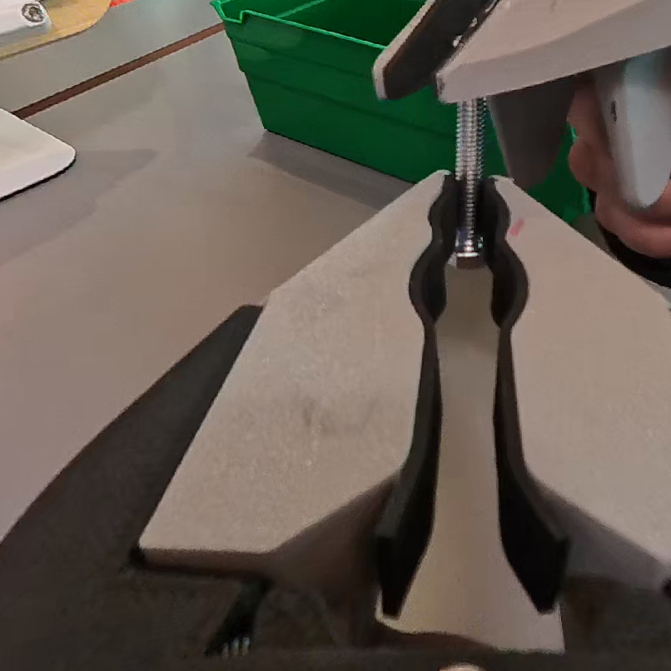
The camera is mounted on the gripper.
The green bin at (329,67) is at a depth of 17 inches.
The small shiny nut at (466,246) lies at roughly 5 inches from the camera.
The straight-line distance between the small shiny nut at (466,246) and the green bin at (329,67) is 13 inches.
Of the silver bolt at (466,136) and the surface at (141,14), the one in front from the camera's view is the silver bolt at (466,136).
Checking the surface at (276,335) against the surface at (87,322), the one with less depth is the surface at (276,335).
The range from the camera to the surface at (124,274) is 17 inches.
The range from the camera to the surface at (594,29) is 4 inches.
